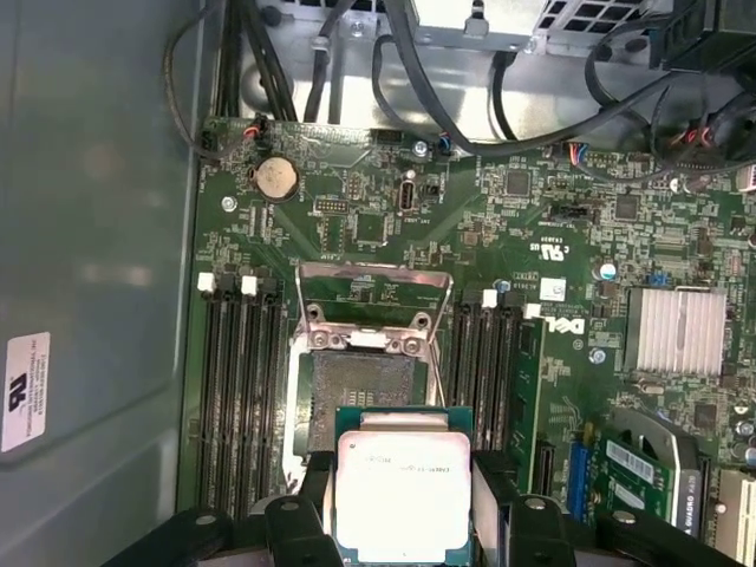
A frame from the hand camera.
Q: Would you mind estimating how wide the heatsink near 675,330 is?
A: approx. 4.7 centimeters
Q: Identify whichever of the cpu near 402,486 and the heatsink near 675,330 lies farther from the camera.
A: the heatsink
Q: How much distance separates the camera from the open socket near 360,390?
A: approx. 23.8 centimeters
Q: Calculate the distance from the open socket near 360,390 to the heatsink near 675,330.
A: approx. 16.2 centimeters
